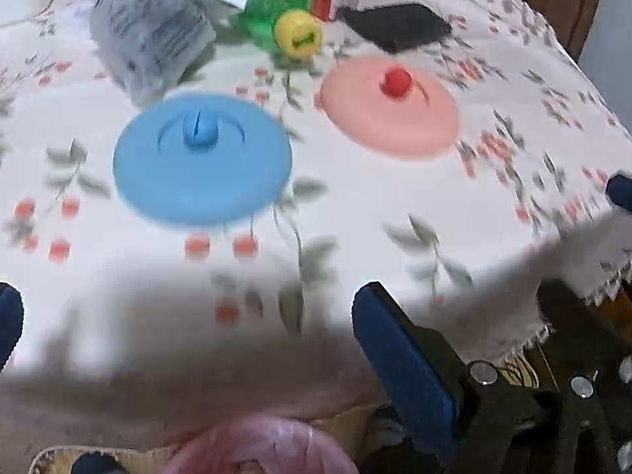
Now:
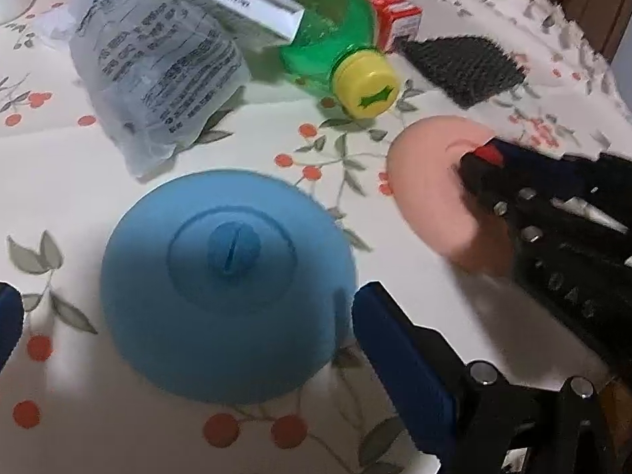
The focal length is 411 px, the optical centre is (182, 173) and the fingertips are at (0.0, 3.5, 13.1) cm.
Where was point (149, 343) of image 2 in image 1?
[145, 191]
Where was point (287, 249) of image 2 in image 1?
[238, 130]
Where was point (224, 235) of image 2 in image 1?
[192, 119]
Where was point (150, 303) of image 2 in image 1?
[146, 166]
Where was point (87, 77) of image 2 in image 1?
[103, 38]
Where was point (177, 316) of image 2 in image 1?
[164, 172]
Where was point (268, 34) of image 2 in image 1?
[225, 5]
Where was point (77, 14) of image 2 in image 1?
out of view
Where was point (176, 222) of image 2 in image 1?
[163, 121]
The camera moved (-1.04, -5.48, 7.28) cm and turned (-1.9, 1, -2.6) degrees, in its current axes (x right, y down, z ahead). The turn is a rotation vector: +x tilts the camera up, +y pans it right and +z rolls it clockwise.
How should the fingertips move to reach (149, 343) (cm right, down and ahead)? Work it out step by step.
Match in image 1: (145, 191)
Lens distortion: small
Without the rotation = (145, 191) rotated by (1.9, -1, 2.6) degrees = (137, 176)
Shift in y = 176 - 343 = -167 px
Pixels from centre = 176 - 173 = 3 px
Depth = (focal length * move down - pixels from centre * move ahead) / shift = (411 * (-5.48) - 3 * 7.28) / (-167) = (-2252.28 - 21.84) / (-167) = -2274.12 / (-167) = 13.6 cm
Right of the camera ≈ -1.2 cm
Down from the camera ≈ 6.0 cm
Offset = (right, down, depth) - fingertips = (-1.2, 6.0, 13.6) - (0.0, 3.5, 13.1) = (-1.2, 2.5, 0.5) cm
Is that point where the fingertips would close? no
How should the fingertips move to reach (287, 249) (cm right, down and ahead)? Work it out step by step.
Match in image 1: (238, 130)
Lens distortion: small
Without the rotation = (238, 130) rotated by (1.9, -1, 2.6) degrees = (233, 119)
Shift in y = 119 - 249 = -130 px
Pixels from centre = 119 - 173 = -54 px
Depth = (focal length * move down - pixels from centre * move ahead) / shift = (411 * (-5.48) - (-54) * 7.28) / (-130) = (-2252.28 - (-393.12)) / (-130) = -1859.16 / (-130) = 14.3 cm
Right of the camera ≈ 3.8 cm
Down from the camera ≈ 2.7 cm
Offset = (right, down, depth) - fingertips = (3.8, 2.7, 14.3) - (0.0, 3.5, 13.1) = (3.8, -0.8, 1.2) cm
Is that point where the fingertips would close? maybe
